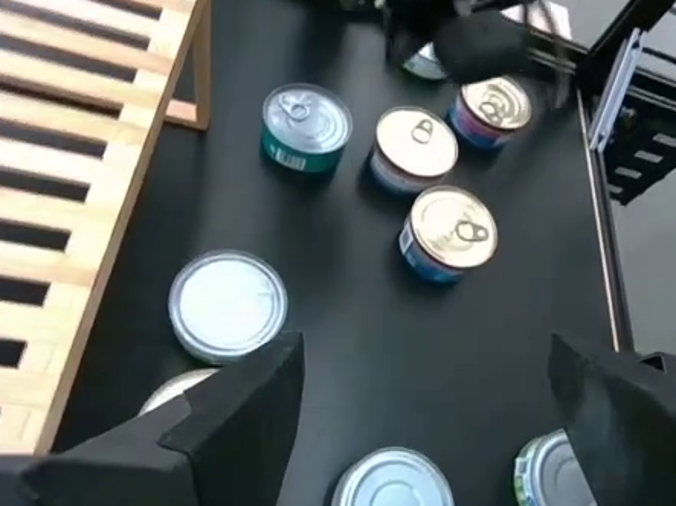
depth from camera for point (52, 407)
I'd say 20.6 cm.
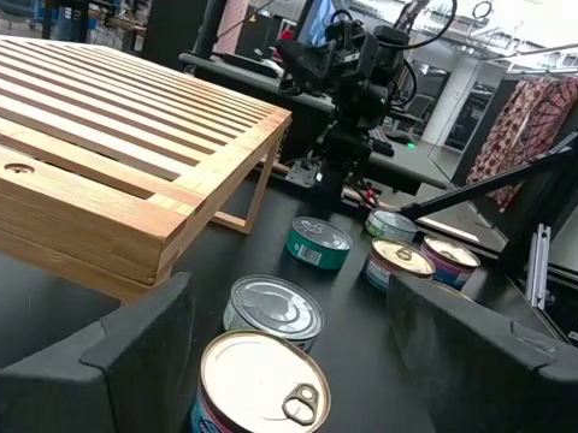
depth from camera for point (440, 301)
I'd say 8.6 cm.
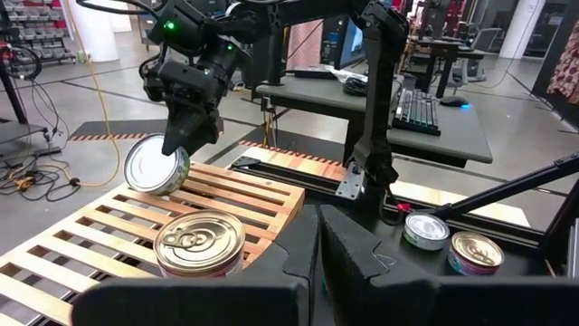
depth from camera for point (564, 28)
I'd say 437.7 cm.
